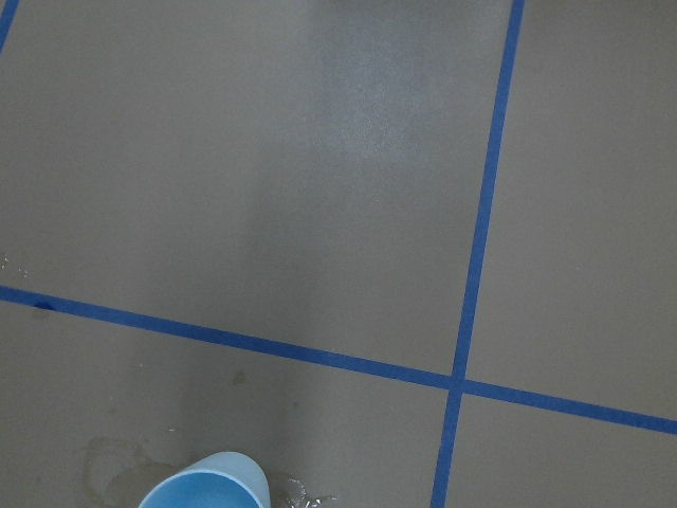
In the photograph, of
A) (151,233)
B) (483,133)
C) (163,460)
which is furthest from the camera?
(483,133)

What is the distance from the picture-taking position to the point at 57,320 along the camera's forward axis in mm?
351

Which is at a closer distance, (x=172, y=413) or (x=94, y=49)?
(x=172, y=413)

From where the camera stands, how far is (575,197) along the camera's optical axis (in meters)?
0.383

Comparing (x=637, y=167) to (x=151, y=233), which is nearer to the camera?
(x=151, y=233)

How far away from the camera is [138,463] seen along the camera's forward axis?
33.8 centimetres

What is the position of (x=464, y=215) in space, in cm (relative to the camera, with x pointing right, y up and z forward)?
(9.7, 2.8, 37.7)

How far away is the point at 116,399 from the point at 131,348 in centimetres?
3.6

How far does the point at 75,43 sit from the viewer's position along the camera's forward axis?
1.269 ft

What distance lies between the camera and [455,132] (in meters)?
0.387

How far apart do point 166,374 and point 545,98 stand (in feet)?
1.188

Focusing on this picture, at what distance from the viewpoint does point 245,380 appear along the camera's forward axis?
350mm

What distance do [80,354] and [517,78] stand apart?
396mm

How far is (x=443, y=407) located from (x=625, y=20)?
356 millimetres

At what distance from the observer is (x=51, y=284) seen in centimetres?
35.5

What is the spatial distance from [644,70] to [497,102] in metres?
0.130

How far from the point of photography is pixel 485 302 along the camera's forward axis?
0.366 meters

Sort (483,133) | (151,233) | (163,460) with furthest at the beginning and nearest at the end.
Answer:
(483,133) > (151,233) > (163,460)

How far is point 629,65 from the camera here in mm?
404

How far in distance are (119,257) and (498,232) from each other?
0.940 feet

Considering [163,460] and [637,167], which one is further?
[637,167]

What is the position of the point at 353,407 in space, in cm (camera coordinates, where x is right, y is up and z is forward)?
(1.1, -11.2, 35.0)

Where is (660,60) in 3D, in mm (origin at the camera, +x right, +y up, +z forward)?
(269, 160, 406)
